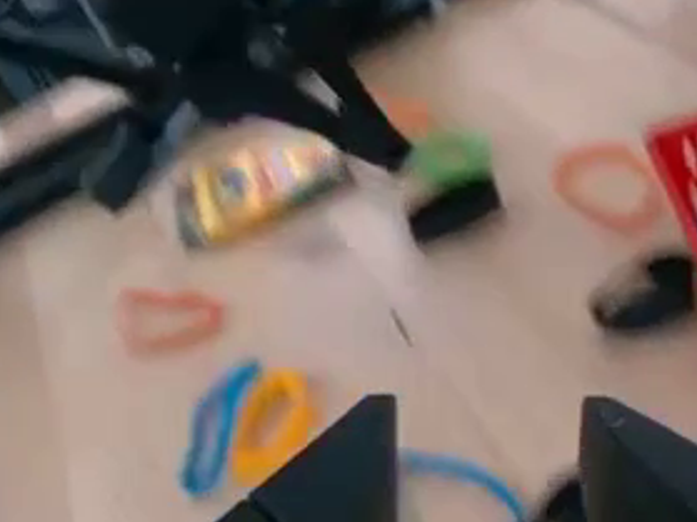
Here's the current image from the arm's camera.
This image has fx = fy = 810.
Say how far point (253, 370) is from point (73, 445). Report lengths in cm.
I get 10.4 cm.
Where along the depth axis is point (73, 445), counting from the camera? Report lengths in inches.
Roughly 17.2 in.
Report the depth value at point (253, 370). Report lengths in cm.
About 42.3 cm from the camera.
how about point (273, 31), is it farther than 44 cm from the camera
Nope.
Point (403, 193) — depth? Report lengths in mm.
Roughly 491 mm.
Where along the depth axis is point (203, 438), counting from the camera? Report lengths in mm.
Depth: 406 mm.
